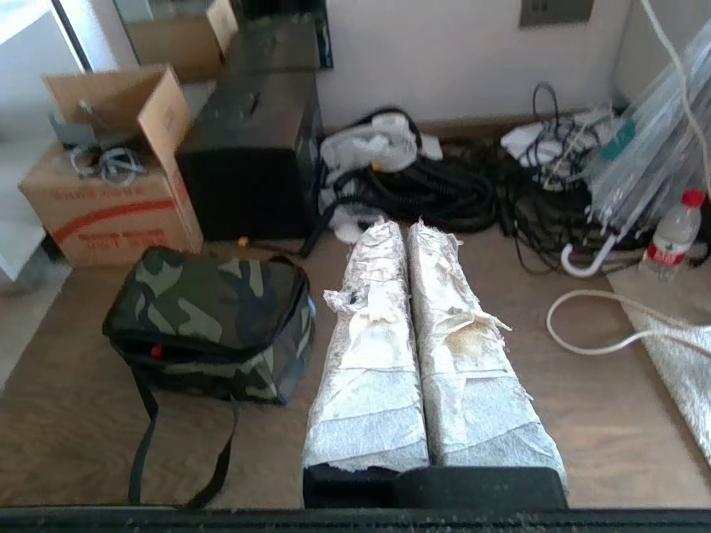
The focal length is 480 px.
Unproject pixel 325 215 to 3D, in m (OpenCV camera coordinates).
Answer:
(-0.070, -0.121, 1.135)

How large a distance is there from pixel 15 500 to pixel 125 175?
59.2 centimetres

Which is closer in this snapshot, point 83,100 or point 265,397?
point 265,397

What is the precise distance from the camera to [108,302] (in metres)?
1.056

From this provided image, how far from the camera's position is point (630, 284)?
3.125ft

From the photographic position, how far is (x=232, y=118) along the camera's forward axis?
3.512 feet

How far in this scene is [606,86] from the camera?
129.9 centimetres

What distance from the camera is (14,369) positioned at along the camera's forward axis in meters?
0.944

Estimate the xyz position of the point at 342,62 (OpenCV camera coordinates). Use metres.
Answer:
(-0.033, -0.528, 1.247)

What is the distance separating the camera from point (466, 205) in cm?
114.0

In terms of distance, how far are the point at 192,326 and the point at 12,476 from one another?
0.391 metres

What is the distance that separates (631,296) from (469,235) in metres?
0.354

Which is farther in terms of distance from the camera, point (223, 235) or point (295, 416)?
point (223, 235)

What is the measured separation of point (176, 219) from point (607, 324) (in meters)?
0.895

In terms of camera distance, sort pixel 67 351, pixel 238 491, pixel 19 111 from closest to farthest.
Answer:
pixel 238 491 → pixel 67 351 → pixel 19 111

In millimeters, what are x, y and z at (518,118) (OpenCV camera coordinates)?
(463, -422, 1359)

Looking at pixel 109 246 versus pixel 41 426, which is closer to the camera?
pixel 41 426

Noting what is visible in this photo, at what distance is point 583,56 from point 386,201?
0.660 m

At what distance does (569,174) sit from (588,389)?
0.543m

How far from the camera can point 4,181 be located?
1.216 metres

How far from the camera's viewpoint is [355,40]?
1207mm

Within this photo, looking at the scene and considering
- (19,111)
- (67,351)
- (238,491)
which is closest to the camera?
(238,491)

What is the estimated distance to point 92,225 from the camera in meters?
1.044
